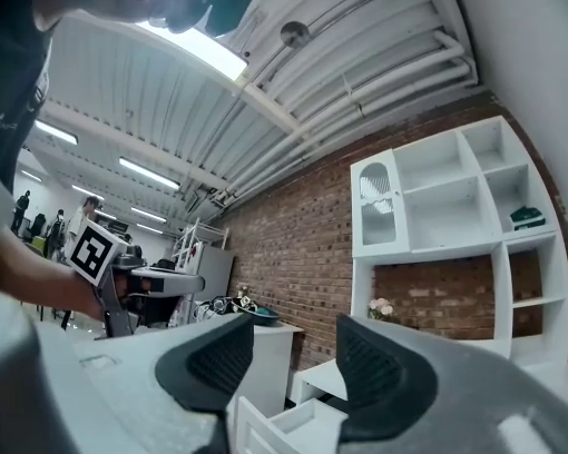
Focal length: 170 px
Check whether the surface at <403, 95> lies at a greater depth than the surface at <199, 146>. Yes or no? Answer: No.
is the surface at <361, 157> nearer to camera compared to the surface at <245, 294>
Yes or no? Answer: Yes.
What is the Euclidean distance between the surface at <361, 157> and the surface at <245, 294>? Answer in a sentence. Answer: Taking depth into account, the surface at <361, 157> and the surface at <245, 294> are 2.20 m apart.
Find the depth of the surface at <315, 239>. Answer in a sentence. Answer: Measured from the camera, the surface at <315, 239> is 1.60 m away.
